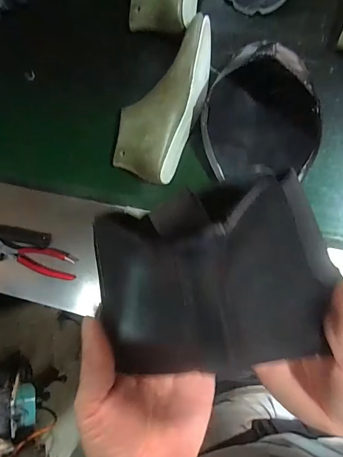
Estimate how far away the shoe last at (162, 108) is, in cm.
56.3
